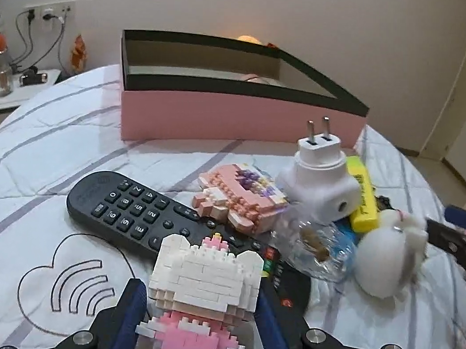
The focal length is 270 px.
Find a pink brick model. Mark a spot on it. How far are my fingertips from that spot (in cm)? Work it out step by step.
Where the fingertips would meet: pixel (195, 286), depth ≈ 13.1 cm
Pink brick model: pixel (206, 290), depth ≈ 9.8 cm
Forward = object depth − fingertip depth = 9.8 − 13.1 = -3.3 cm
Right of the fingertips ≈ 0.4 cm
Down from the fingertips ≈ -0.7 cm
Distance = √(forward² + right² + down²) = √((-3.3)² + 0.4² + (-0.7)²) = 3.4 cm
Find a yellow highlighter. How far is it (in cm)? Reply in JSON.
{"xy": [363, 220], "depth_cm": 16.5}
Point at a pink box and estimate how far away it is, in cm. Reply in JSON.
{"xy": [186, 86], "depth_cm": 20.5}
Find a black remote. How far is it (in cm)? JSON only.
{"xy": [110, 204], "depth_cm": 15.2}
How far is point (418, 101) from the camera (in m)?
1.798
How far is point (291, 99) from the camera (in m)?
0.236
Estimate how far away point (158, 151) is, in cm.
21.7
